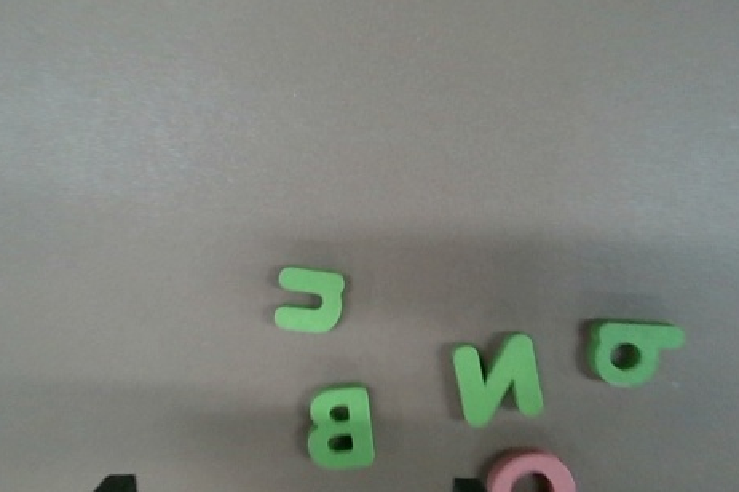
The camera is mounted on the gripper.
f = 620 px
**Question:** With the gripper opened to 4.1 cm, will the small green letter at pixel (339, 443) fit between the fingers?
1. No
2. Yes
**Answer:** 2

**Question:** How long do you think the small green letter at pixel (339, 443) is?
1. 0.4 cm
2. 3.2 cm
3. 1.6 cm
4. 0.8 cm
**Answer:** 2

